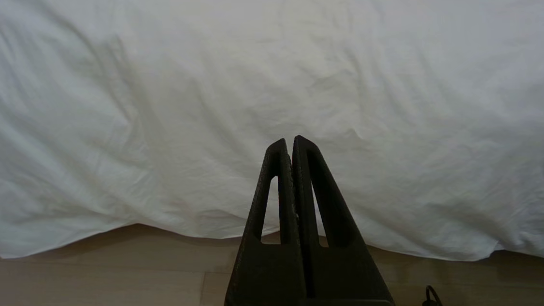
point column 422, row 71 z-depth: 15.3 inches
sensor-to-point column 211, row 257 distance: 30.4 inches
lens-to-point column 165, row 47 distance: 15.3 inches
camera depth of point column 107, row 12: 15.5 inches
distance from camera to point column 503, row 102: 15.2 inches
point column 172, row 130 depth from viewpoint: 16.6 inches
